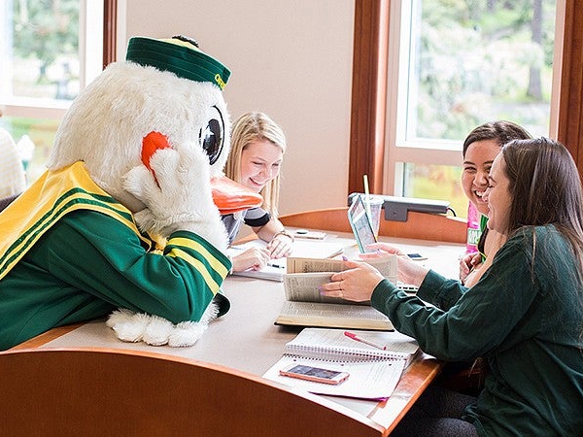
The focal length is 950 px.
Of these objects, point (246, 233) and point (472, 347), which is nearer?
point (472, 347)

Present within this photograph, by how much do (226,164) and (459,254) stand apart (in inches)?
31.4

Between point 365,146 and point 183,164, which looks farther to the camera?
point 365,146

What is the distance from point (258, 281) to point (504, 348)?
2.71ft

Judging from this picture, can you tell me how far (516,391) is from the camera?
1806 mm

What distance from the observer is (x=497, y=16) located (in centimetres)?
371

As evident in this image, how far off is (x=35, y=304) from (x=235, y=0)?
7.72 ft

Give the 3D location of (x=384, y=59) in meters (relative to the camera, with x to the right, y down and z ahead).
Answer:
(0.37, -0.64, 3.82)

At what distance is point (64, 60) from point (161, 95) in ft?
9.07

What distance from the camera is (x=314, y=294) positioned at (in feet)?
6.99

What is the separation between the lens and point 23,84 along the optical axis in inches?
185

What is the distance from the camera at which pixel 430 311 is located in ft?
6.17

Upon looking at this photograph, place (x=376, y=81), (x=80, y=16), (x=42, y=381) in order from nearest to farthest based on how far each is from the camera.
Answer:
(x=42, y=381) → (x=376, y=81) → (x=80, y=16)

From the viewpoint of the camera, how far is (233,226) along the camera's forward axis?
301cm

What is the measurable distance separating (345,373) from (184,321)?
0.37 meters

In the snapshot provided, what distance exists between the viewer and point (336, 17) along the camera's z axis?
3.80 m

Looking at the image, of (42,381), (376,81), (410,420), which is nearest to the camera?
(42,381)

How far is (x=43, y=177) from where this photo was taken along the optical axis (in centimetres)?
207

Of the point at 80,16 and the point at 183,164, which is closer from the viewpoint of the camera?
the point at 183,164

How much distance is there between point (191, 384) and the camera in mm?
1581

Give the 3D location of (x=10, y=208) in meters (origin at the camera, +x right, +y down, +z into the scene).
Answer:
(-0.61, -0.02, 2.04)

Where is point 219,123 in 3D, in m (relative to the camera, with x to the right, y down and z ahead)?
(-0.17, -0.22, 2.17)

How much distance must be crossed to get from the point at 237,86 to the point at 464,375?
197 centimetres
